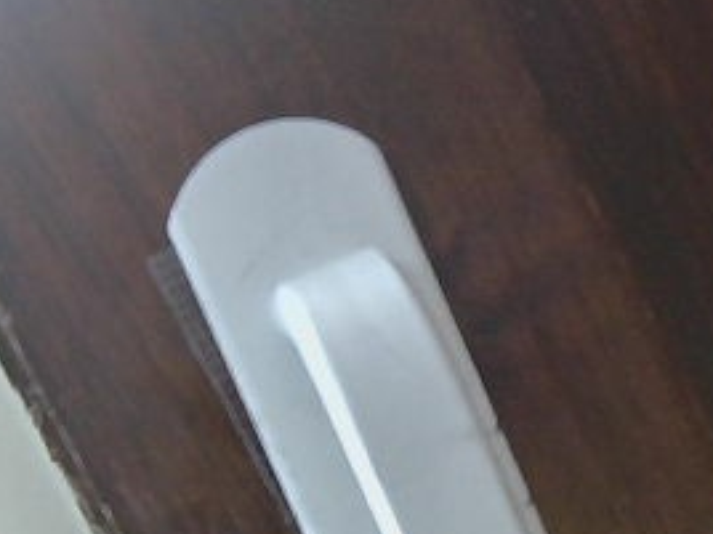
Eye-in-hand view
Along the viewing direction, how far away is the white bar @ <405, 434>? about 13.2 cm
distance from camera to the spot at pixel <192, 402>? about 16.4 cm
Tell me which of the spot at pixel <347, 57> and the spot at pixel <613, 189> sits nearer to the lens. the spot at pixel <347, 57>
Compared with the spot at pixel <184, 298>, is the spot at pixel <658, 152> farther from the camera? yep
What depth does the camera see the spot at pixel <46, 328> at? about 16.4 cm
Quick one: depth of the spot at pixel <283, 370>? about 15.1 cm
